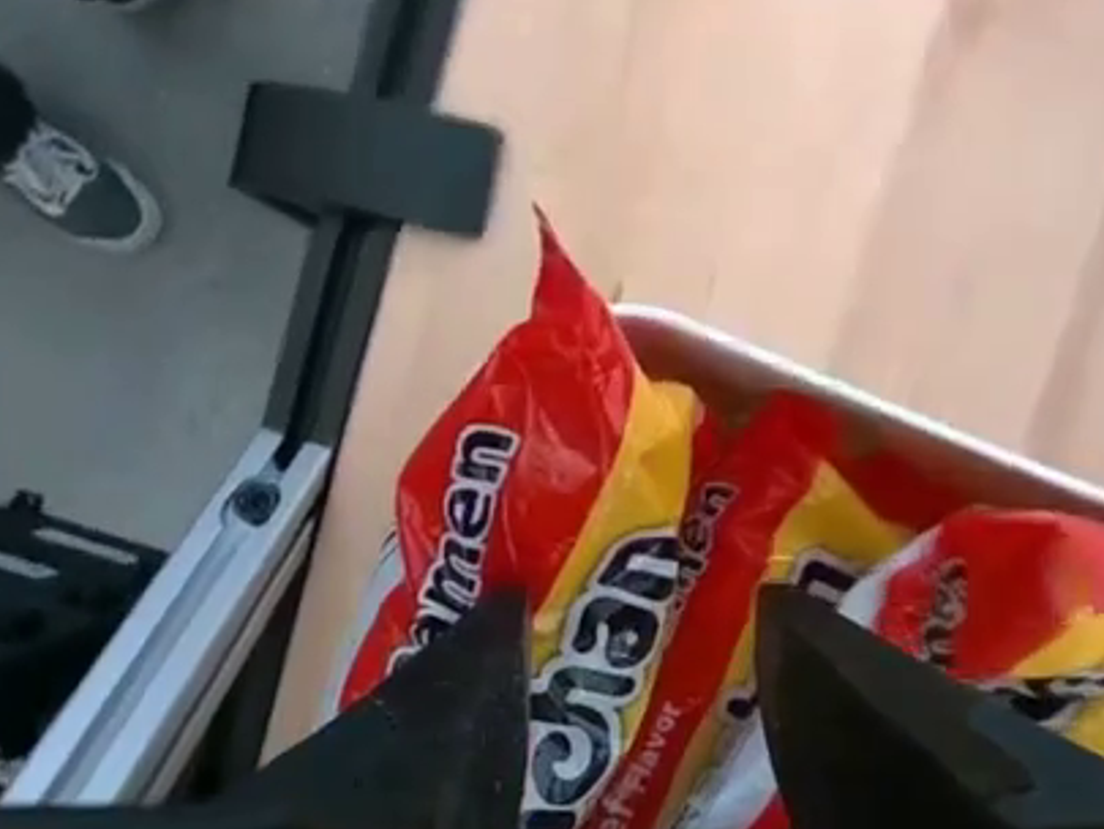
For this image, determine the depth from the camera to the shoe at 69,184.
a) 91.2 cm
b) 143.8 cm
a)
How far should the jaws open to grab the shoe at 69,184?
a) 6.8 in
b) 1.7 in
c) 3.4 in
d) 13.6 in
c)
